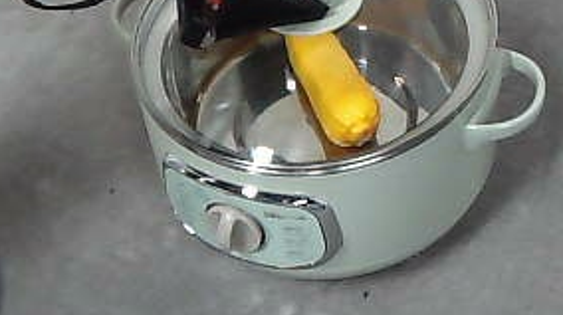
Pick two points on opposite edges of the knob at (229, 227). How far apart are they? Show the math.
True size ≈ 3.6 cm
Opposite edges: (207, 220), (261, 238)
Size in pixels = √((261 − 207)² + (238 − 220)²) = 57 px
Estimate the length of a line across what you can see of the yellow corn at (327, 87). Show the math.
True size ≈ 3.9 cm
Opposite edges: (308, 97), (360, 72)
Size in pixels = √((360 − 308)² + (97 − 72)²) = 58 px
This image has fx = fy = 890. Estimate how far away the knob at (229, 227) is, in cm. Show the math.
Depth = focal length × true size ÷ size in pixels = 890 × 3.6 ÷ 57 = 56.2 cm
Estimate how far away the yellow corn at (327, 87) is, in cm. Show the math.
Depth = focal length × true size ÷ size in pixels = 890 × 3.9 ÷ 58 = 59.8 cm
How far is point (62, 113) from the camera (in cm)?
73.0
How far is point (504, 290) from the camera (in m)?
0.592
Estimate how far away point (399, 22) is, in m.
0.651
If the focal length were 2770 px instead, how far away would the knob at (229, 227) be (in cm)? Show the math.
Depth = focal length × true size ÷ size in pixels = 2770 × 3.6 ÷ 57 = 174.9 cm
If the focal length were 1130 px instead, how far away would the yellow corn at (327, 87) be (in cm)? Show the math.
Depth = focal length × true size ÷ size in pixels = 1130 × 3.9 ÷ 58 = 76.0 cm
